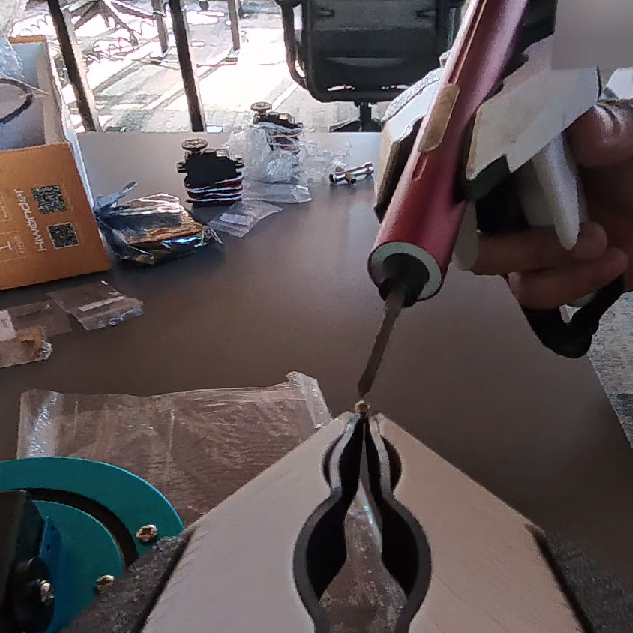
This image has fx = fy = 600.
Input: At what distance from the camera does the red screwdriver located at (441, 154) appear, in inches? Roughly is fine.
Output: 7 in
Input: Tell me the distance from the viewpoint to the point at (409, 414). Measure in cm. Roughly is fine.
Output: 34 cm
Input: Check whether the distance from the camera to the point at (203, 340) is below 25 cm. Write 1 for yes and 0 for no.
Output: 0
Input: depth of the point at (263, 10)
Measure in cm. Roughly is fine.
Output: 533 cm
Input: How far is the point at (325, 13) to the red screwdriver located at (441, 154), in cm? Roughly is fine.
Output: 225 cm
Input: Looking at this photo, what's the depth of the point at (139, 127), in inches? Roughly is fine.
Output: 130 in
